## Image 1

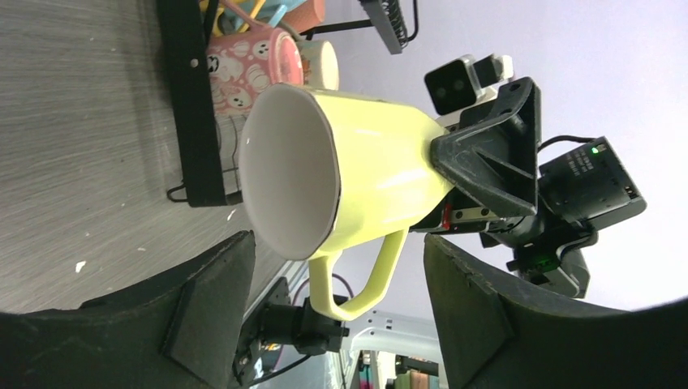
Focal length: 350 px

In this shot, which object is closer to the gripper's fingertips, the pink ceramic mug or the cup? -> the cup
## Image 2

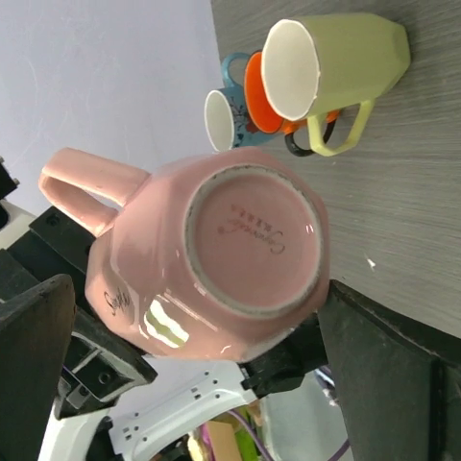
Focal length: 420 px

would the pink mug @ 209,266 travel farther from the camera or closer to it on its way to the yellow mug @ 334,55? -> farther
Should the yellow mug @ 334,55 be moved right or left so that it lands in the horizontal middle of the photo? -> left
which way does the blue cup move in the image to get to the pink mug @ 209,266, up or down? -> down
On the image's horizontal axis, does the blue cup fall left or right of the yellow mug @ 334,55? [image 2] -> left
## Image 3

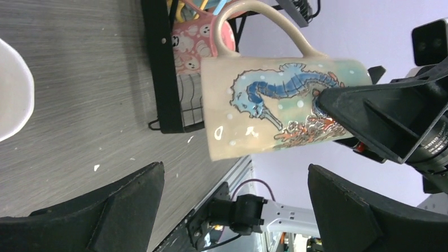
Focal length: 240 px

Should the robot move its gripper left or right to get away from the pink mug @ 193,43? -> right
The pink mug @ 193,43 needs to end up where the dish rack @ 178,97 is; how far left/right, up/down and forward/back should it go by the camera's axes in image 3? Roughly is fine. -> left: 3 cm / down: 8 cm / forward: 2 cm
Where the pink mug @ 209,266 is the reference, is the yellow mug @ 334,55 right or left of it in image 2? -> right
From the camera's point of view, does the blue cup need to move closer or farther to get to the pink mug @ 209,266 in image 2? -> closer
